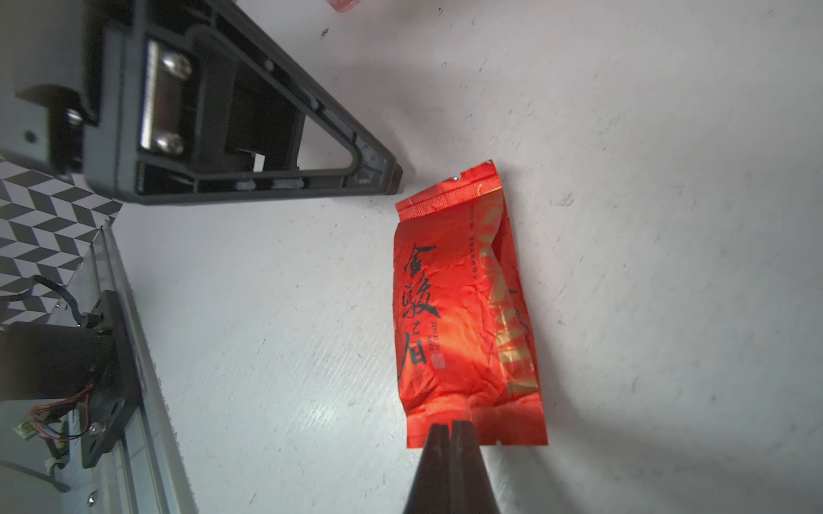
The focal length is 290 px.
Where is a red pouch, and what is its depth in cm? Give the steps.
Pixel: (464, 341)
Endpoints: (394, 319), (524, 302)
Apparent size = √((524 - 394)² + (319 - 302)²) = 131 px
Real size ≈ 5.1 cm
Distance from the camera = focal length × real size / apparent size = 290 × 5.1 / 131 = 11.3 cm
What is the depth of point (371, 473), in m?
0.13
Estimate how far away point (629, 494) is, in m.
0.09
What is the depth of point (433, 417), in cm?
10.5
